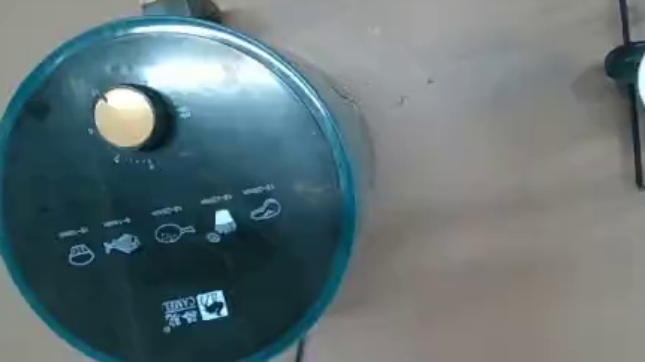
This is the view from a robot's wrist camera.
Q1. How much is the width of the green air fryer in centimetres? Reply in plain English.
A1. It measures about 21.1 cm.

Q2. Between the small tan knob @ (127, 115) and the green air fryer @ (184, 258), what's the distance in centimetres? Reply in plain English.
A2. Roughly 8.4 cm.

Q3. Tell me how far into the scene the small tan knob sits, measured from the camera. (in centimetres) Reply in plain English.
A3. I'd estimate 29.7 cm.

